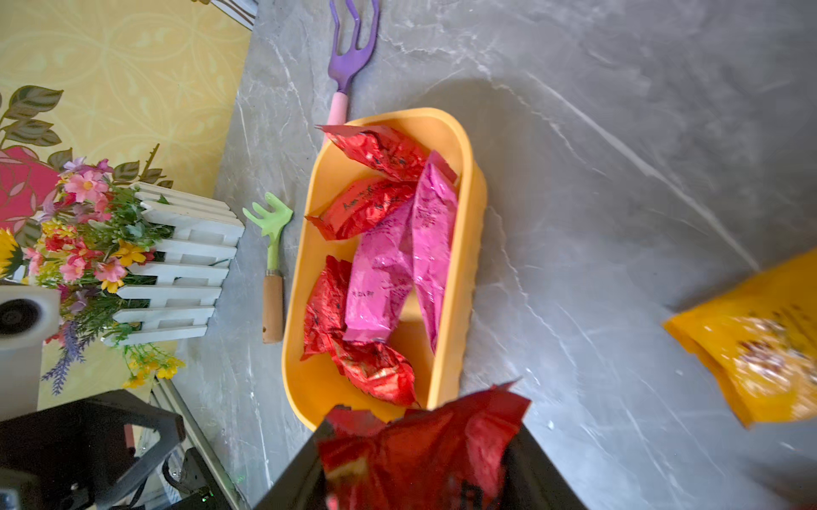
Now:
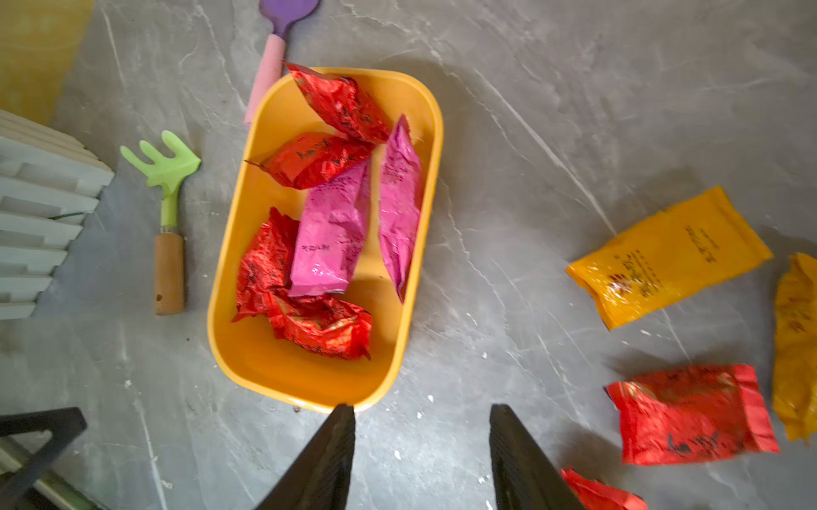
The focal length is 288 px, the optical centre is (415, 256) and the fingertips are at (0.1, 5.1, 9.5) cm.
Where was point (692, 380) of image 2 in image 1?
out of view
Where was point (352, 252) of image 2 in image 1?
[398, 296]
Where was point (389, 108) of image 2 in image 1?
[427, 142]
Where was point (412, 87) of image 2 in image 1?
[440, 121]
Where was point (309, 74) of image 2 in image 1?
[340, 133]
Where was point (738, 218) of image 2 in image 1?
out of view
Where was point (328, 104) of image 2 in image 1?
[360, 156]
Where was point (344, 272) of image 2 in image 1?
[387, 318]
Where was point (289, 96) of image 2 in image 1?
[339, 150]
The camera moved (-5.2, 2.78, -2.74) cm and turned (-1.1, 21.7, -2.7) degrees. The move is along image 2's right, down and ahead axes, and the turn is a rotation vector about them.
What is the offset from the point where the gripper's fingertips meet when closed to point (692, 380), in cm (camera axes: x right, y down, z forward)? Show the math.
Same point in image 1: out of view, so can't triangulate
Depth by eye ≈ 20.8 cm
Right of the camera ≈ 20.1 cm
Down from the camera ≈ 8.4 cm
From the fingertips = (right, down, depth) - fingertips = (20.1, 8.4, 20.8) - (0.1, 5.1, 9.5) = (20.0, 3.3, 11.3) cm
Between the fingers? no
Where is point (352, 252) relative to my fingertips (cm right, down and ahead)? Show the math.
Same point in image 1: (398, 296)
Lens distortion: small
Corrected for the turn = (398, 296) rotated by (1.1, -21.7, 2.7) degrees = (278, 290)
Parallax in x = 278 - 352 = -74 px
Pixels from centre = 278 - 415 = -137 px
Depth = (focal length · move right - pixels from centre · move ahead) / parallax = (288 · (-5.2) - (-137) · (-2.74)) / (-74) = (-1497.6 - 375.38) / (-74) = -1872.98 / (-74) = 25.3 cm
Right of the camera = (x - centre x) · depth / focal length = (352 - 415) · 25.3 / 288 = -5.5 cm
Down from the camera = (y - centre y) · depth / focal length = (252 - 256) · 25.3 / 288 = -0.4 cm
From the fingertips = (right, down, depth) - fingertips = (-5.5, -0.4, 25.3) - (0.1, 5.1, 9.5) = (-5.6, -5.5, 15.8) cm
Between the fingers? no
